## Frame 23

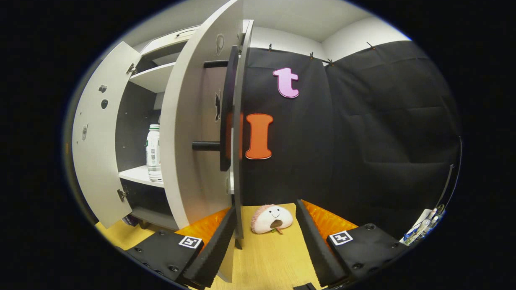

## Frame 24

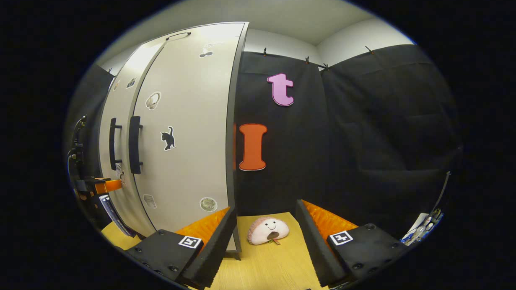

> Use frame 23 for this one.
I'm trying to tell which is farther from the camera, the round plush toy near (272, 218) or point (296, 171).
point (296, 171)
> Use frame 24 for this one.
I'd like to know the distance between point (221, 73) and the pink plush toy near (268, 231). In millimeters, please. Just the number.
710
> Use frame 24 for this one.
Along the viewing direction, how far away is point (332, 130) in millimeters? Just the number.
892
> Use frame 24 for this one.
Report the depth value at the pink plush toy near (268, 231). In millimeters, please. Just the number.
496
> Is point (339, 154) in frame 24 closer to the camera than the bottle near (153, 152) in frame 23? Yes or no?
No.
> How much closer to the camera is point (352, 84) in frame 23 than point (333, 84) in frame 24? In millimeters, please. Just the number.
132
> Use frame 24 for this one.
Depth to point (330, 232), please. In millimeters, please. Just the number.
67
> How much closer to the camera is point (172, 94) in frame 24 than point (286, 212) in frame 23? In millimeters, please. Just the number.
279
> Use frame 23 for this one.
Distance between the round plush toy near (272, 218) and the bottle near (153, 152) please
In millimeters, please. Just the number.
557
